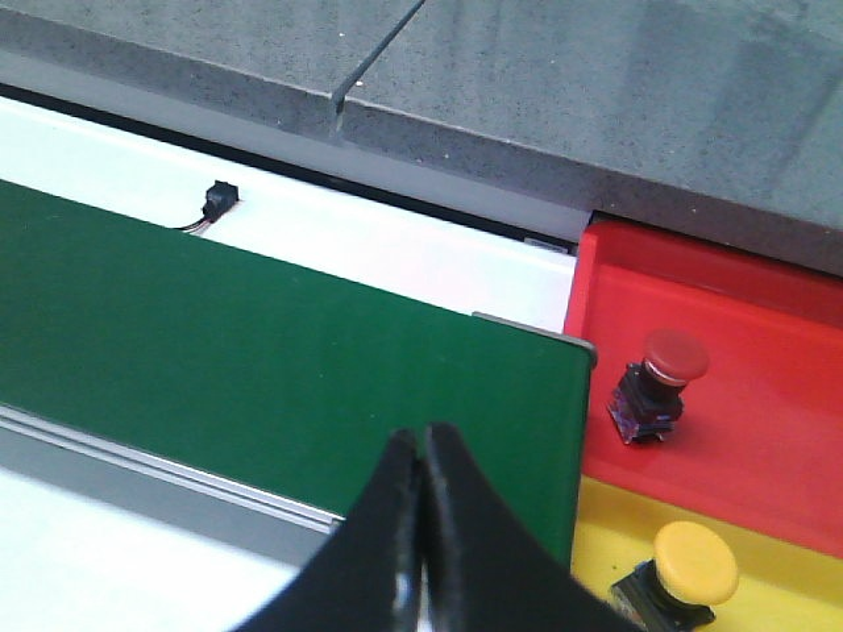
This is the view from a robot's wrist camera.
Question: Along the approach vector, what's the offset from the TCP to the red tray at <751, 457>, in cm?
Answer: Around 27.1 centimetres forward.

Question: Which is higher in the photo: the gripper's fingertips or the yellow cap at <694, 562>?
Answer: In the photo, the gripper's fingertips appear higher than the yellow cap at <694, 562>.

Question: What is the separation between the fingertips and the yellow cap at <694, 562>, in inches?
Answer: Looks like 9.2 inches.

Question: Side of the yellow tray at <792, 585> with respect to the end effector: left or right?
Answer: right

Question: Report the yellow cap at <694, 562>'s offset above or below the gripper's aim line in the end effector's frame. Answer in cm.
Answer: The gripper should go 14.4 centimetres down.

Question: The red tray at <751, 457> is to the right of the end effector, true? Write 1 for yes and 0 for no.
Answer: 1

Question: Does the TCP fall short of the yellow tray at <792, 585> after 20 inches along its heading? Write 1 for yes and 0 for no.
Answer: 0

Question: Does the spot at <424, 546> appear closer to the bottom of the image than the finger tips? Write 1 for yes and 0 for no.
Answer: 1.

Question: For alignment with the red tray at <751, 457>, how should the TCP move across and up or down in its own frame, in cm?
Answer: Go 21.5 centimetres right and 17.7 centimetres down.

